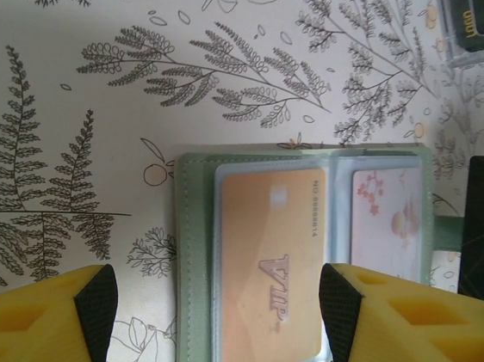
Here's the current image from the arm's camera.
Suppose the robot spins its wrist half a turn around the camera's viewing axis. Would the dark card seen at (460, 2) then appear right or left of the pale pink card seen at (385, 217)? left
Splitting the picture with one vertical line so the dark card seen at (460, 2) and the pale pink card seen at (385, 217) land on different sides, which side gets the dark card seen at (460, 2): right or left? right
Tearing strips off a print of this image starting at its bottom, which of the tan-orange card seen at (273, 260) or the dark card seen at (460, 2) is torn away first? the tan-orange card
